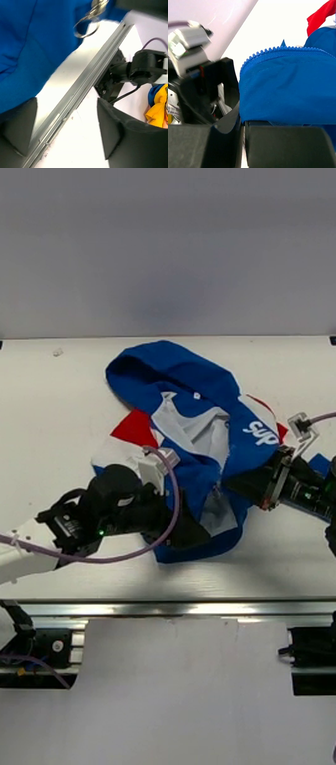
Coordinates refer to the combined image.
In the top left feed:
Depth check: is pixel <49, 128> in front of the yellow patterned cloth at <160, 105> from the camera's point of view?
yep

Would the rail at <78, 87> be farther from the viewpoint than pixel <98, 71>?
nope

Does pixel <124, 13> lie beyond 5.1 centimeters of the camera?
yep

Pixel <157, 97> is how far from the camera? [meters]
0.674 meters

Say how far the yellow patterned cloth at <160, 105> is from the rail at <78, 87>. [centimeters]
47.3 centimeters

